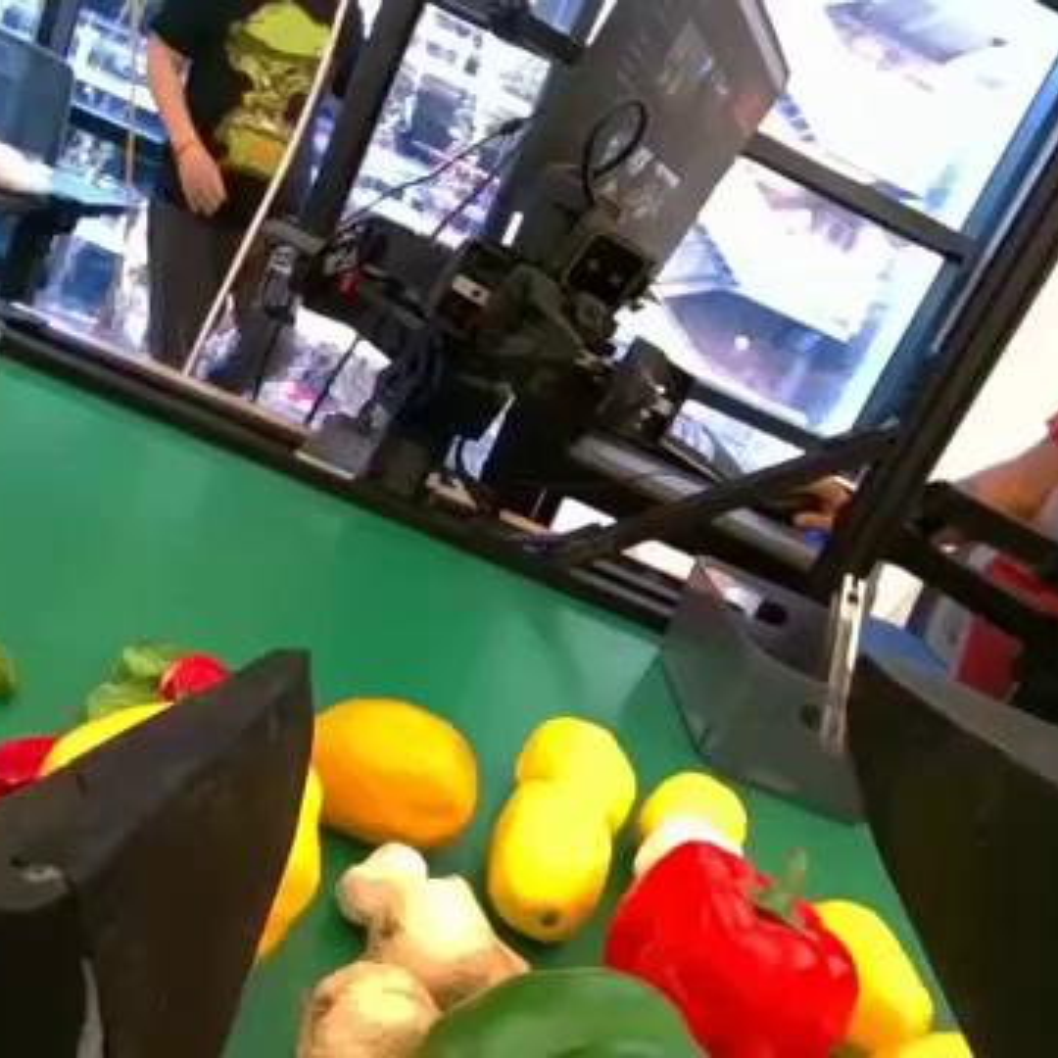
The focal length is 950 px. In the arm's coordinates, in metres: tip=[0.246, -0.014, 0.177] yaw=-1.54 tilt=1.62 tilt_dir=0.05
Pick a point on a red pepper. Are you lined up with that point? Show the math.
Red pepper: at (715, 936)
Spot straight below the gripper: below the picture
Offset right in the picture ≈ 0.123 m
Offset up in the picture ≈ 0.154 m
Picture right, in the arm's axes = (cos(yaw), sin(yaw)) = (cos(-1.54), sin(-1.54)) = (0.031, -1.000)
Picture up, in the arm's axes = (-sin(yaw), cos(yaw)) = (1.000, 0.031)
Move = offset right × picture right + offset up × picture up = 0.123 × (0.031, -1.000) + 0.154 × (1.000, 0.031) = (0.158, -0.118) m
Goal = tip + move = (0.246, -0.014) + (0.158, -0.118) = (0.404, -0.132) m
Distance to move = √(0.158² + (-0.118)²) = 0.197 m
Lined up (within 0.02 m)? 0.197 ≥ 0.02, so no
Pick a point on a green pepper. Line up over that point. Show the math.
Green pepper: at (556, 1012)
Spot straight below the gripper: below the picture
Offset right in the picture ≈ 0.064 m
Offset up in the picture ≈ 0.099 m
Picture right, in the arm's axes = (cos(yaw), sin(yaw)) = (cos(-1.54), sin(-1.54)) = (0.031, -1.000)
Picture up, in the arm's axes = (-sin(yaw), cos(yaw)) = (1.000, 0.031)
Move = offset right × picture right + offset up × picture up = 0.064 × (0.031, -1.000) + 0.099 × (1.000, 0.031) = (0.101, -0.061) m
Goal = tip + move = (0.246, -0.014) + (0.101, -0.061) = (0.347, -0.075) m
Distance to move = √(0.101² + (-0.061)²) = 0.118 m
Lined up before moving (within 0.02 m)? 0.118 ≥ 0.02, so no
